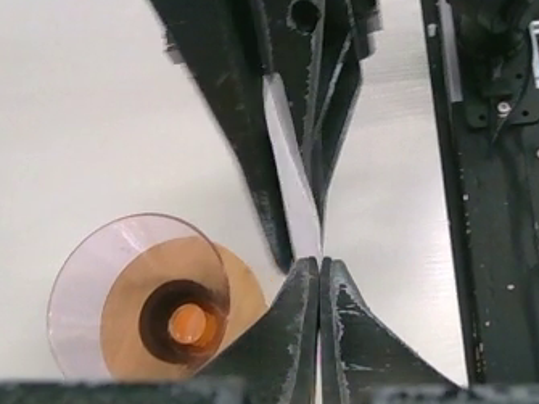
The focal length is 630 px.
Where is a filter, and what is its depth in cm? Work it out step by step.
Location: (148, 296)
Opposite edges: (50, 297), (263, 297)
Apparent span = 263 − 50 = 213 px
Real span ≈ 13.8 cm
Depth = focal length × real span ÷ apparent span = 630 × 13.8 ÷ 213 = 40.8 cm
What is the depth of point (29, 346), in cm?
59.9
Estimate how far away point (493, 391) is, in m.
0.035
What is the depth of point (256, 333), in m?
0.098
